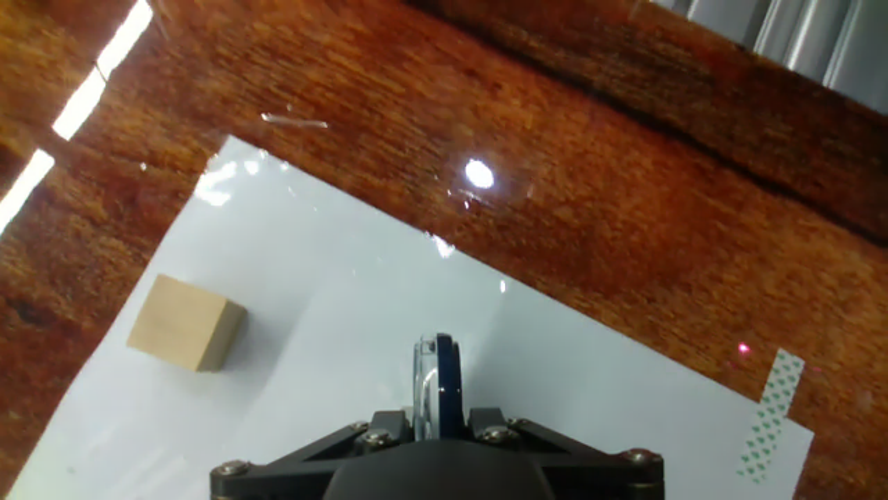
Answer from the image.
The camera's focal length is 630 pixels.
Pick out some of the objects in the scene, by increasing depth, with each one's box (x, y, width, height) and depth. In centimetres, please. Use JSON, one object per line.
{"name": "wooden block", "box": [128, 275, 118, 96], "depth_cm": 24.6}
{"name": "green patterned tape strip", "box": [737, 349, 68, 134], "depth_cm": 28.0}
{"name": "white paper sheet", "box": [11, 138, 802, 362], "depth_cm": 28.2}

